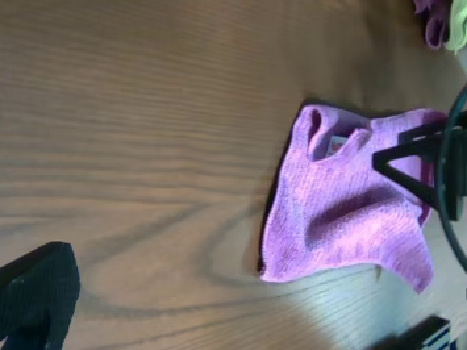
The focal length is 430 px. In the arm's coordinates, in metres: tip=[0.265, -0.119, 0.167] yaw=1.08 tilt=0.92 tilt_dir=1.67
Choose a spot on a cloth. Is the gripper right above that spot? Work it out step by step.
Cloth: pixel (346, 219)
Going straight down, the gripper lands at: (6, 177)
Error right in the image ≈ 0.292 m
Error up in the image ≈ -0.069 m
Image right, in the arm's axes = (cos(yaw), sin(yaw)) = (cos(1.08), sin(1.08)) = (0.471, 0.882)
Image up, in the arm's axes = (-sin(yaw), cos(yaw)) = (-0.882, 0.471)
Move = error right * image right + error up * image up = 0.292 * (0.471, 0.882) + (-0.069) * (-0.882, 0.471) = (0.198, 0.225) m
Goal = tip + move = (0.265, -0.119) + (0.198, 0.225) = (0.463, 0.106) m
Distance to move = sqrt(0.198^2 + 0.225^2) = 0.300 m
Lined up (within 0.02 m)? 0.300 >= 0.02, so no
